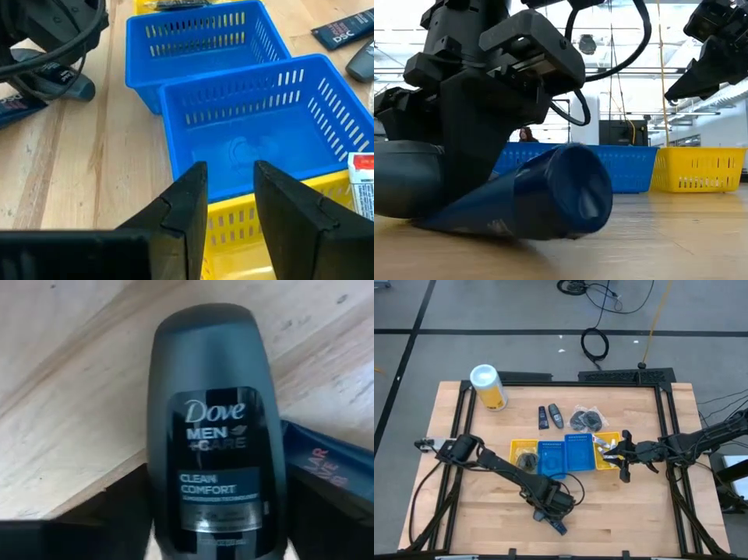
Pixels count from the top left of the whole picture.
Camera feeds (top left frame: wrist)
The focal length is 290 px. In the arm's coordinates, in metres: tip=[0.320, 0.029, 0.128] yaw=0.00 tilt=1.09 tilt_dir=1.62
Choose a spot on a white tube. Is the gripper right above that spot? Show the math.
White tube: pixel (372, 187)
Where the gripper would land: (233, 265)
Gap right in the picture ≈ 0.088 m
Gap up in the picture ≈ 0.027 m
Picture right, in the arm's axes = (cos(yaw), sin(yaw)) = (cos(0.00), sin(0.00)) = (1.000, 0.000)
Picture up, in the arm's axes = (-sin(yaw), cos(yaw)) = (0.000, 1.000)
Move = gap right × picture right + gap up × picture up = 0.088 × (1.000, 0.000) + 0.027 × (0.000, 1.000) = (0.088, 0.027) m
New position = tip + move = (0.320, 0.029) + (0.088, 0.027) = (0.408, 0.056) m
Length of the move = √(0.088² + 0.027²) = 0.092 m
Lined up (within 0.02 m)? 0.092 ≥ 0.02, so no
